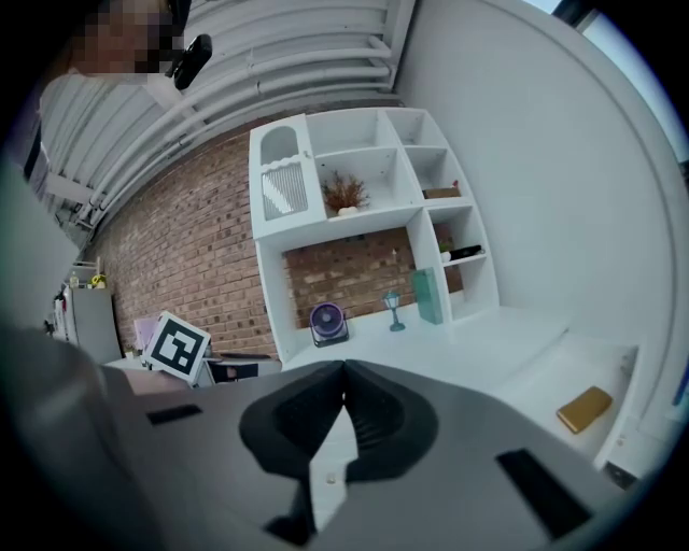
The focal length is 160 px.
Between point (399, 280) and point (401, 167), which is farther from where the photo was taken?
point (399, 280)

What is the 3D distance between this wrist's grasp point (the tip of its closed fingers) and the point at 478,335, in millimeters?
568

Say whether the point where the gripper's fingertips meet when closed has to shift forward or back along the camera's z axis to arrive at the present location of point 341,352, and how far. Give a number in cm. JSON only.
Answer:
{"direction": "forward", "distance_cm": 50.0}

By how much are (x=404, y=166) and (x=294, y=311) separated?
0.922 m

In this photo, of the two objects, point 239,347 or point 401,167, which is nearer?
point 401,167

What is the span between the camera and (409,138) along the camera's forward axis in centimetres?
84.0

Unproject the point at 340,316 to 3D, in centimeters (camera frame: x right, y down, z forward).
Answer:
(-2.4, 17.4, 71.3)

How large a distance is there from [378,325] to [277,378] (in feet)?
2.555

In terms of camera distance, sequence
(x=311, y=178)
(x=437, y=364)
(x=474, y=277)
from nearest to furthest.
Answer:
(x=437, y=364), (x=311, y=178), (x=474, y=277)

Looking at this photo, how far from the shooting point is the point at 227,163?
90.8 centimetres

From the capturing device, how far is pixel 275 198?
23.23 inches

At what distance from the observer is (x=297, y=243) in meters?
0.769

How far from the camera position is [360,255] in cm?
90.2

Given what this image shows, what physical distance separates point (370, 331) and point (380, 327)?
62mm

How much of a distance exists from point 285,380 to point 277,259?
75.9 centimetres

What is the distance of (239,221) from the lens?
88.9 centimetres

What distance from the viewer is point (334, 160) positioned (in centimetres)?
64.4

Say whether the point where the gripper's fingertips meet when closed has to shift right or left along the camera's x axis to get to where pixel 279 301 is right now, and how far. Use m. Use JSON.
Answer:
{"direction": "left", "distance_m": 0.287}

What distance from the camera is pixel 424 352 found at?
0.450 metres

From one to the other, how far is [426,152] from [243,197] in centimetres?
111.2

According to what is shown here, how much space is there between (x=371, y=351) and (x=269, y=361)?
415mm

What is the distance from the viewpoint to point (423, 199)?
1.981 feet

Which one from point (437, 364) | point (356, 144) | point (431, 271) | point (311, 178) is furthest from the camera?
point (356, 144)

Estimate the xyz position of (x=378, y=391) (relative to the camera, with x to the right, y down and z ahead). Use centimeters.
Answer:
(1.5, 5.4, 6.8)

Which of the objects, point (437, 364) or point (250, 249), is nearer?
point (437, 364)

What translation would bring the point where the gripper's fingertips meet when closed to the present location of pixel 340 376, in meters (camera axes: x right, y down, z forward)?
(0.003, 0.011, -0.011)

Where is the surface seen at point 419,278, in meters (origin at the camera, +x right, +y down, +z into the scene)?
(0.342, 0.000, 0.720)
